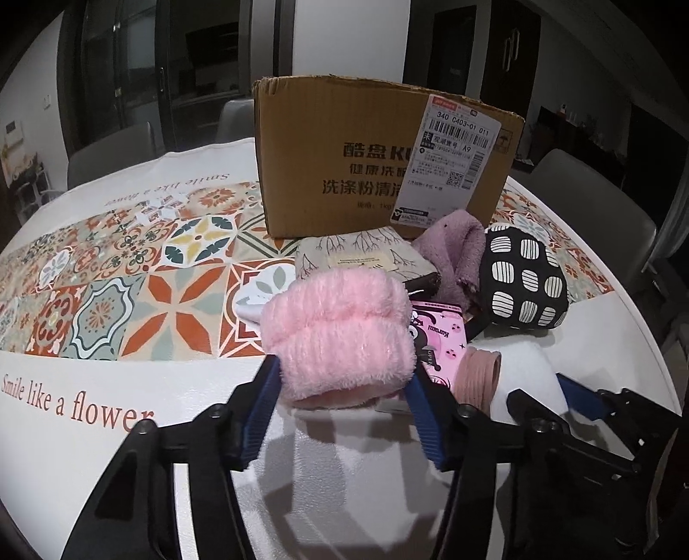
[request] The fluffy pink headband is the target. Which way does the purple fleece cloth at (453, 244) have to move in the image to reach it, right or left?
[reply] left
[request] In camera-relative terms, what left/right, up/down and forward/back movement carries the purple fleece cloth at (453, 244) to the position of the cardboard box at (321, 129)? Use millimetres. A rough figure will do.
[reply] 95 left, 86 up and 7 back
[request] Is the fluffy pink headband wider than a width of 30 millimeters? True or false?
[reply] true
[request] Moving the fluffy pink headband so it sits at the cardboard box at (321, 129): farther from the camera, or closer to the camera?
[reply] farther
